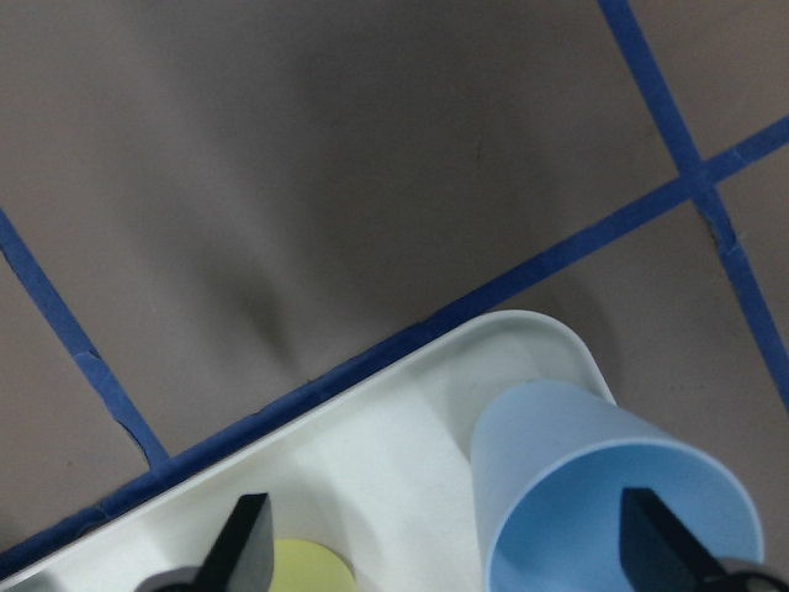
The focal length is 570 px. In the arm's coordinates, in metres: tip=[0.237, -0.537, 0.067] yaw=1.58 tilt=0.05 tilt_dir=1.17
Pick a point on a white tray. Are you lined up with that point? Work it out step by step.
White tray: at (407, 421)
Going straight down, the gripper lands at: (421, 416)
Error right in the picture ≈ -0.006 m
Error up in the picture ≈ -0.002 m
Picture right, in the arm's axes = (cos(yaw), sin(yaw)) = (cos(1.58), sin(1.58)) = (-0.009, 1.000)
Picture up, in the arm's axes = (-sin(yaw), cos(yaw)) = (-1.000, -0.009)
Move = error right * picture right + error up * picture up = -0.006 * (-0.009, 1.000) + (-0.002) * (-1.000, -0.009) = (0.002, -0.006) m
Target = tip + move = (0.237, -0.537) + (0.002, -0.006) = (0.239, -0.543) m
Length of the move = sqrt(0.002^2 + (-0.006)^2) = 0.006 m
Lined up (within 0.02 m)? 0.006 < 0.02, so yes
